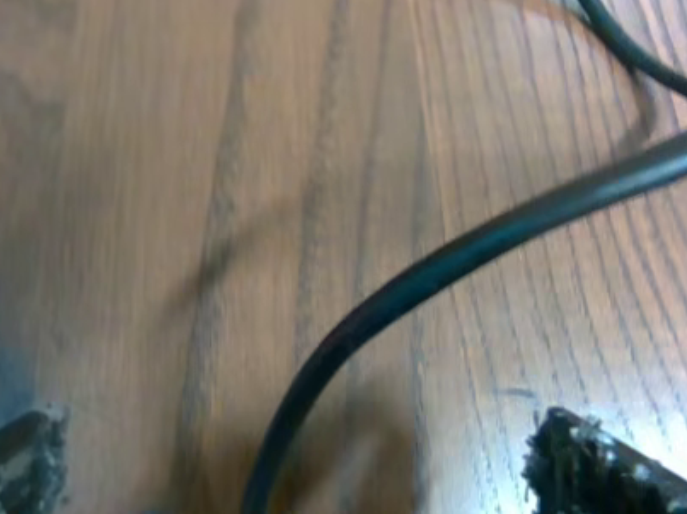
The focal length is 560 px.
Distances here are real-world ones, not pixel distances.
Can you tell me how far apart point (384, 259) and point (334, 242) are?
0.043 feet

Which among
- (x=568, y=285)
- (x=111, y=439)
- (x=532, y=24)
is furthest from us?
(x=532, y=24)

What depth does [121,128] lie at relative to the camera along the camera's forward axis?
0.15 m

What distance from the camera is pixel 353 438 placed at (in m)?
0.12

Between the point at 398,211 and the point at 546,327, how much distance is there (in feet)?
0.15

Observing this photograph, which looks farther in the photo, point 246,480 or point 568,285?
point 568,285

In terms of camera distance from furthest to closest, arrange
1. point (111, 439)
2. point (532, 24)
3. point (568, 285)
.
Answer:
point (532, 24) → point (568, 285) → point (111, 439)

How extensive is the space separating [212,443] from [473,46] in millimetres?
131

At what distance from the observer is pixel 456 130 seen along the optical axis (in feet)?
0.51

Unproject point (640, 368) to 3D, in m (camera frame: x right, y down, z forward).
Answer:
(0.070, 0.027, 0.137)

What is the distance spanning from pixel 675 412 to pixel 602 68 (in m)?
0.10

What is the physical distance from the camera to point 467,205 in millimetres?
148

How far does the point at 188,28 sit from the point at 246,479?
125mm

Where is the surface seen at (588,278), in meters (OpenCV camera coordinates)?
(0.061, 0.005, 0.144)

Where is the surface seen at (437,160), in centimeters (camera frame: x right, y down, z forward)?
(2.5, -2.6, 15.2)

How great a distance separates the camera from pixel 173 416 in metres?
0.12

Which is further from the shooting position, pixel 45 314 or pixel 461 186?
pixel 461 186

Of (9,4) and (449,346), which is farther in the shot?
(9,4)

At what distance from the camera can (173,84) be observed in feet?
0.50

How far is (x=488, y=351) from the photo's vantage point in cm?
13.5

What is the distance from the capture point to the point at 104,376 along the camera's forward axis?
0.403 feet

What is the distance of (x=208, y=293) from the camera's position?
0.435 ft

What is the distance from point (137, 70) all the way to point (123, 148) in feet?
0.08
